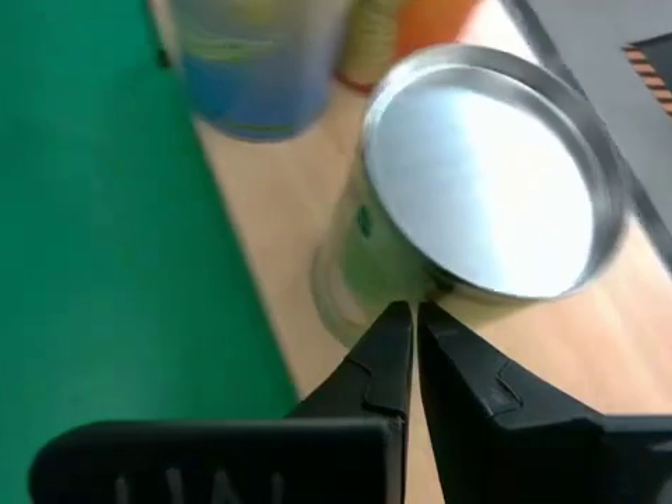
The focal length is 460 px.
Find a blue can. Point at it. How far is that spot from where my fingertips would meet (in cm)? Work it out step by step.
Where the fingertips would meet: pixel (424, 326), depth ≈ 10.9 cm
Blue can: pixel (259, 44), depth ≈ 15.6 cm
Forward = object depth − fingertip depth = 15.6 − 10.9 = 4.7 cm
Right of the fingertips ≈ -5.2 cm
Down from the fingertips ≈ -8.9 cm
Total distance = √(forward² + right² + down²) = √(4.7² + (-5.2)² + (-8.9)²) = 11.3 cm
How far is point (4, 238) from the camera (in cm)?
19.7
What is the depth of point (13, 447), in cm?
17.1
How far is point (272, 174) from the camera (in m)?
0.199
